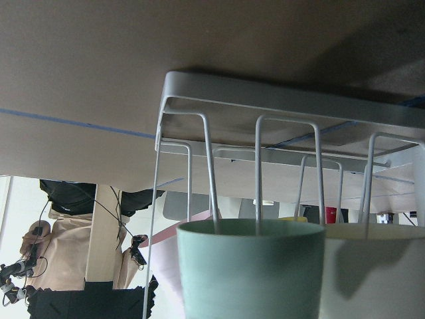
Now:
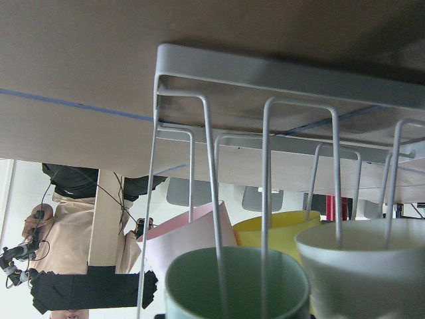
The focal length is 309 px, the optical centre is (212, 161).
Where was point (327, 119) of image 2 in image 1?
[309, 133]
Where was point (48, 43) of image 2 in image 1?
[70, 74]
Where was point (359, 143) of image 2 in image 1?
[340, 155]
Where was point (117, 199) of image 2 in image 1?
[114, 214]
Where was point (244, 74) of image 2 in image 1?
[234, 98]
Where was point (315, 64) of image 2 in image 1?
[293, 88]
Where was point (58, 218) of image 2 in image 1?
[56, 234]
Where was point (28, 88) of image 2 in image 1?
[44, 110]
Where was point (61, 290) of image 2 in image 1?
[59, 307]
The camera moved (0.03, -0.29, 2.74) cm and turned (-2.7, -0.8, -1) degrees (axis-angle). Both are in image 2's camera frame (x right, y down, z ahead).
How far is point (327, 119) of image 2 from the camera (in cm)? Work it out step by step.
In image 1: (309, 133)
Lens distortion: small
With the camera's turn undone = (309, 133) rotated by (2.7, 0.8, 1) degrees = (315, 120)
Disparity in x = 315 - 327 = -12 px
Pixels from centre = 315 - 212 = 103 px
Depth = (focal length × move right - pixels from centre × move ahead) / disparity = (309 × 0.03 - 103 × 2.74) / (-12) = (9.27 - 282.22) / (-12) = -272.95 / (-12) = 22.7 cm
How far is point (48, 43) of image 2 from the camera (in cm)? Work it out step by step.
In image 1: (70, 74)
Lens distortion: small
With the camera's turn undone = (70, 74) rotated by (2.7, 0.8, 1) degrees = (75, 56)
Disparity in x = 75 - 48 = 27 px
Pixels from centre = 75 - 212 = -137 px
Depth = (focal length × move right - pixels from centre × move ahead) / disparity = (309 × 0.03 - (-137) × 2.74) / 27 = (9.27 - (-375.38)) / 27 = 384.65 / 27 = 14.2 cm
